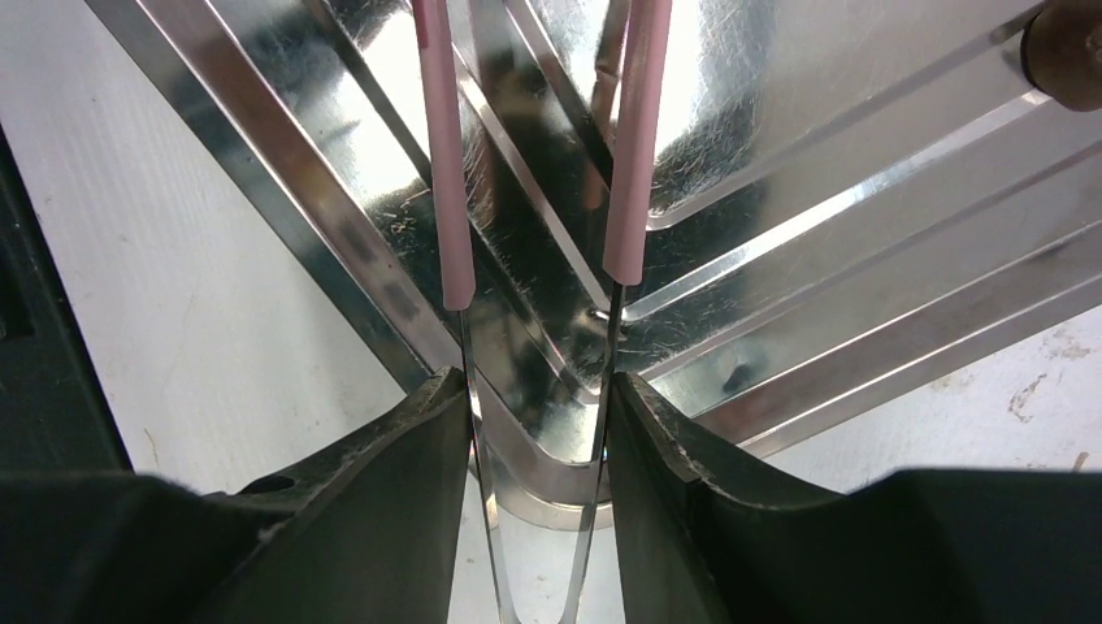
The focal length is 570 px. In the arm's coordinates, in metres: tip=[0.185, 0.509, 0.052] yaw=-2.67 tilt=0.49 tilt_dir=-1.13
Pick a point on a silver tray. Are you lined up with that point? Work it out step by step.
Silver tray: at (873, 239)
Spot straight below the gripper: (535, 328)
Gap right in the picture ≈ 0.103 m
Gap up in the picture ≈ 0.030 m
Picture right, in the arm's axes = (cos(yaw), sin(yaw)) = (cos(-2.67), sin(-2.67)) = (-0.891, -0.454)
Picture up, in the arm's axes = (-sin(yaw), cos(yaw)) = (0.454, -0.891)
Move = gap right × picture right + gap up × picture up = 0.103 × (-0.891, -0.454) + 0.030 × (0.454, -0.891) = (-0.078, -0.073) m
Target = tip + move = (0.185, 0.509) + (-0.078, -0.073) = (0.107, 0.436) m
Length of the move = √((-0.078)² + (-0.073)²) = 0.107 m
Lined up (within 0.02 m)? 0.107 ≥ 0.02, so no
